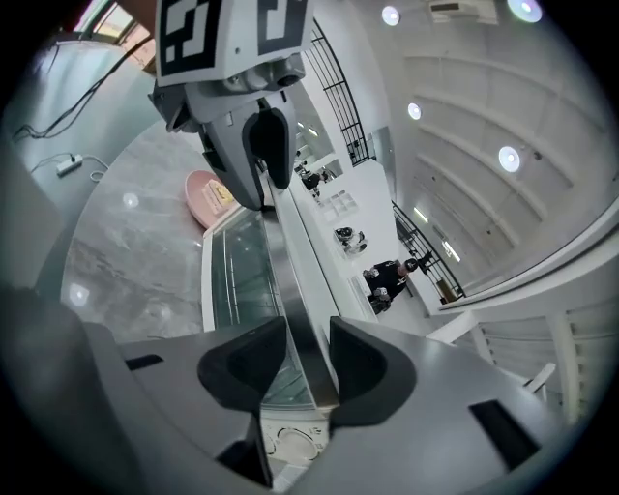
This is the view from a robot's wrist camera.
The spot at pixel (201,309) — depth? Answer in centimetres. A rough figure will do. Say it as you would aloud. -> twenty-three centimetres
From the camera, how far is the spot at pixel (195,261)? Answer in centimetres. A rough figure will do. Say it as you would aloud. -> twenty-seven centimetres
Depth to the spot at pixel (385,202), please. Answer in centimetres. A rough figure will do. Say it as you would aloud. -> four hundred twelve centimetres
